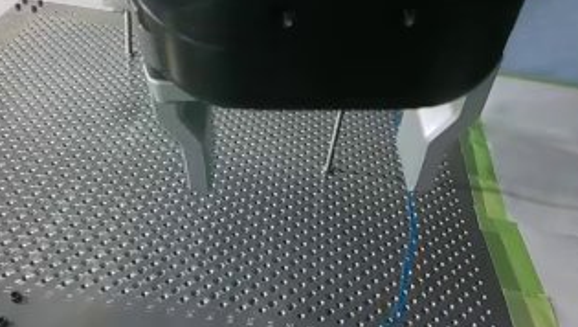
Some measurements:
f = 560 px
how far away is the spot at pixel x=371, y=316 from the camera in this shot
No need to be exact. 0.58 metres
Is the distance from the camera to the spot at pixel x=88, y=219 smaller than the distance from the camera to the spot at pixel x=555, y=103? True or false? true
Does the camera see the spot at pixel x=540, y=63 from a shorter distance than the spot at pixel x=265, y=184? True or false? false
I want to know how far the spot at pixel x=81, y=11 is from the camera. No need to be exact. 1.05 metres
